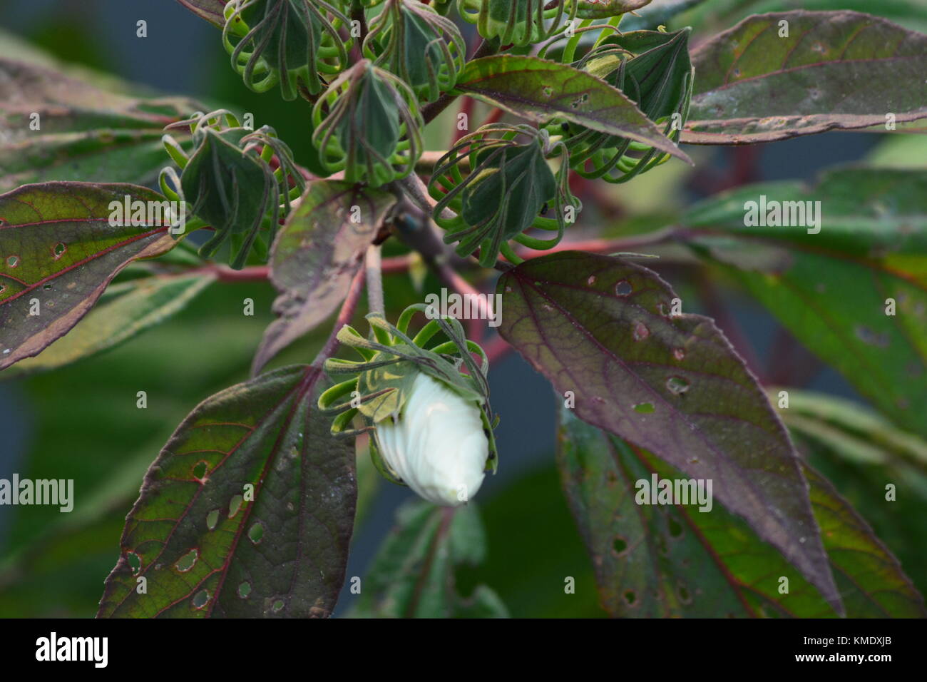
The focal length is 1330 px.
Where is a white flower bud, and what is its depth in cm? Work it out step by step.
Pixel: (436, 443)
Edge pixels: (416, 377), (457, 506)
Apparent span = sqrt((457 - 416)^2 + (506 - 377)^2) = 135 px
Real span: about 3.3 cm
Depth = focal length * real span / apparent span = 1330 * 3.3 / 135 = 32.5 cm
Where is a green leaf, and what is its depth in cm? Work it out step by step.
Pixel: (664, 388)
Edge pixels: (525, 262), (839, 596)
Apparent span = sqrt((839 - 525)^2 + (596 - 262)^2) = 458 px
Real span: about 11.5 cm
Depth = focal length * real span / apparent span = 1330 * 11.5 / 458 = 33.4 cm
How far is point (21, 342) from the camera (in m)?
0.34
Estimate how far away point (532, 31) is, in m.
0.34
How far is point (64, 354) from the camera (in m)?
0.44
